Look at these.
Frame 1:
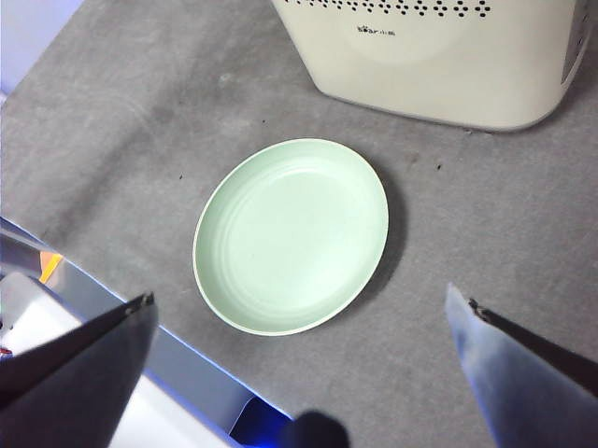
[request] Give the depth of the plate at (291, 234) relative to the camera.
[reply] It's about 16.1 inches away.
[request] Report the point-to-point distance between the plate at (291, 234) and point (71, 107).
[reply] ~18.5 inches
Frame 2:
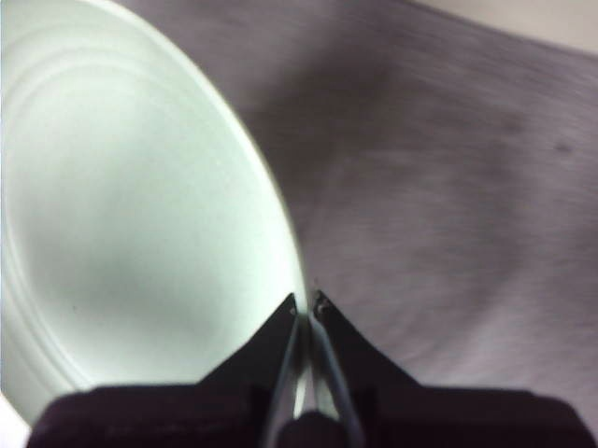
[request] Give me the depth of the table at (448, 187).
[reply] 8.3 inches, roughly.
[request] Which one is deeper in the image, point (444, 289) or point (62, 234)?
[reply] My answer is point (444, 289).
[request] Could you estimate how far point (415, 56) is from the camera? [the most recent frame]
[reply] About 8.8 inches.
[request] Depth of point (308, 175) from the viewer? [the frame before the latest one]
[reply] I'd estimate 16.6 inches.
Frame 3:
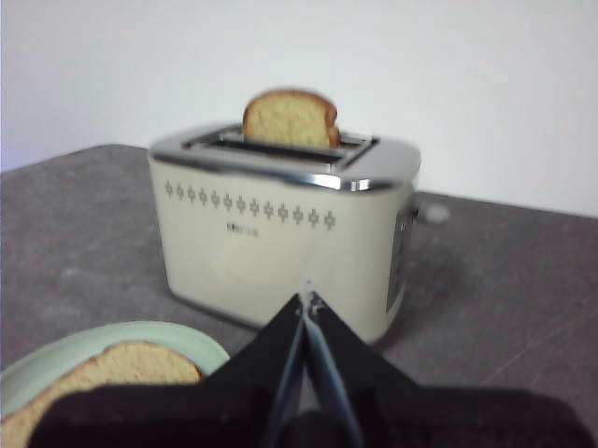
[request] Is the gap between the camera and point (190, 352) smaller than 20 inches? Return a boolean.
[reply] True
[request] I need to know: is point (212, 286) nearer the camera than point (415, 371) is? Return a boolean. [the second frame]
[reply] True
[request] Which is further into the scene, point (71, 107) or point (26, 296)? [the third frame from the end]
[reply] Looks like point (71, 107).
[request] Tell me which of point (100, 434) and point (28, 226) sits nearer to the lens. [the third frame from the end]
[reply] It looks like point (100, 434) is nearer.
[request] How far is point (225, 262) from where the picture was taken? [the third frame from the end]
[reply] The depth is 16.6 inches.
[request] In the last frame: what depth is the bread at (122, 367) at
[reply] Estimated at 13.9 inches.
